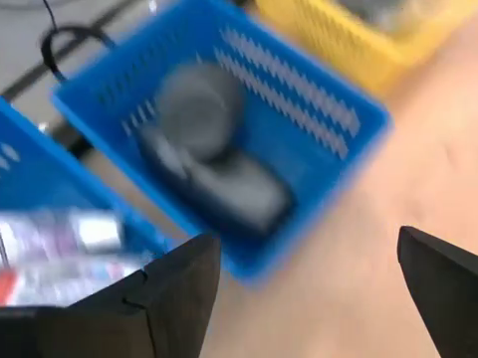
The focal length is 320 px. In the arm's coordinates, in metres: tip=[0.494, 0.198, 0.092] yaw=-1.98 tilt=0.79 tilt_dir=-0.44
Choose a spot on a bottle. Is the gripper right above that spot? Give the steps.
Bottle: pixel (4, 239)
Going straight down, the gripper lands at: (292, 279)
Error right in the picture ≈ -0.147 m
Error up in the picture ≈ 0.014 m
Picture right, in the arm's axes = (cos(yaw), sin(yaw)) = (cos(-1.98), sin(-1.98)) = (-0.398, -0.917)
Picture up, in the arm's axes = (-sin(yaw), cos(yaw)) = (0.917, -0.398)
Move = error right · picture right + error up · picture up = -0.147 · (-0.398, -0.917) + 0.014 · (0.917, -0.398) = (0.071, 0.129) m
Goal = tip + move = (0.494, 0.198) + (0.071, 0.129) = (0.565, 0.327) m
Distance to move = √(0.071² + 0.129²) = 0.147 m
Lined up (within 0.02 m)? 0.147 ≥ 0.02, so no
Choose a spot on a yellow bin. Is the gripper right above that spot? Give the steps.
Yellow bin: pixel (371, 55)
Going straight down, the gripper lands at: (292, 279)
Error right in the picture ≈ 0.050 m
Error up in the picture ≈ 0.129 m
Picture right, in the arm's axes = (cos(yaw), sin(yaw)) = (cos(-1.98), sin(-1.98)) = (-0.398, -0.917)
Picture up, in the arm's axes = (-sin(yaw), cos(yaw)) = (0.917, -0.398)
Move = error right · picture right + error up · picture up = 0.050 · (-0.398, -0.917) + 0.129 · (0.917, -0.398) = (0.098, -0.097) m
Goal = tip + move = (0.494, 0.198) + (0.098, -0.097) = (0.592, 0.101) m
Distance to move = √(0.098² + (-0.097)²) = 0.138 m
Lined up (within 0.02 m)? 0.138 ≥ 0.02, so no
